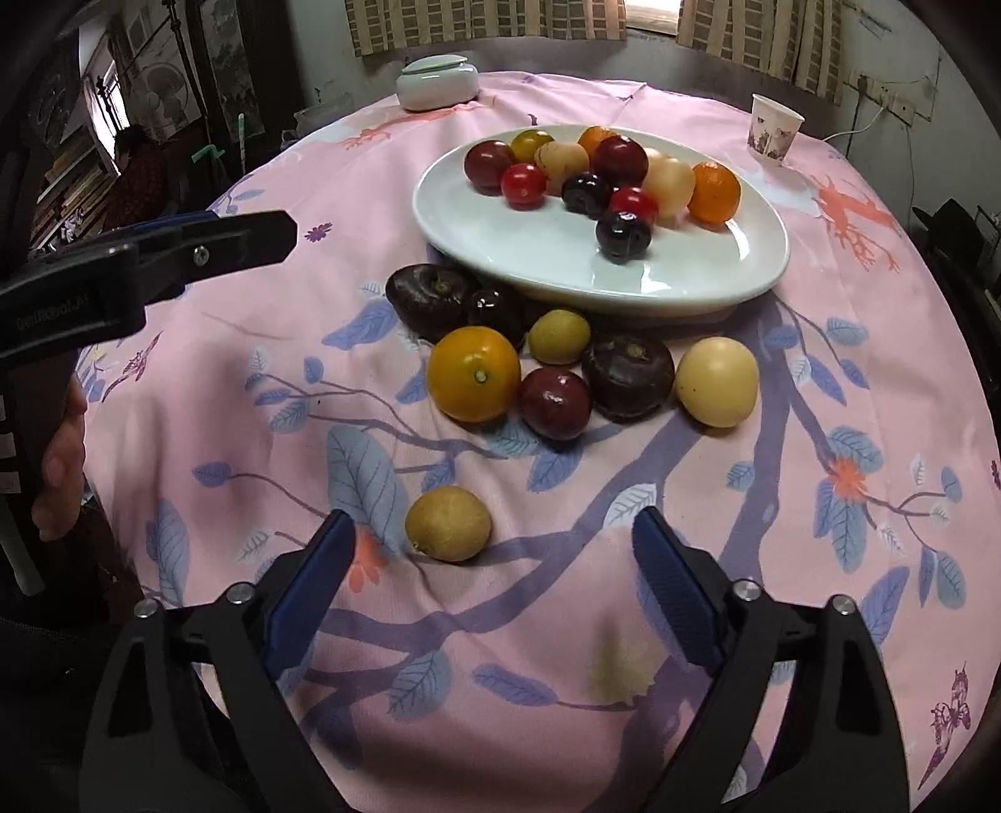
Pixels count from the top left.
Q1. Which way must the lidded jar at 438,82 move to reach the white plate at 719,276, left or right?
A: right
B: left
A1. A

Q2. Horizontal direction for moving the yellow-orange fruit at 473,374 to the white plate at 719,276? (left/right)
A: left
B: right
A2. B

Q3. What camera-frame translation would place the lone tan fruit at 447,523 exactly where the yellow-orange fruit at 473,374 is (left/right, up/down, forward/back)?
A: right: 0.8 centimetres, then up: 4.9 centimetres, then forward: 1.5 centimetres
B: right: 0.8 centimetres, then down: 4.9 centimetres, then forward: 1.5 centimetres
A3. A

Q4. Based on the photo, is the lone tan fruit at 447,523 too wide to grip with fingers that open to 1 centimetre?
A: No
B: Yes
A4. B

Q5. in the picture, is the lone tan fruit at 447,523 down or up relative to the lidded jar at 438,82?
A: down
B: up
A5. A

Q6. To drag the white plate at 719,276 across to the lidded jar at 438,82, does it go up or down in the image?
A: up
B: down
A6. A

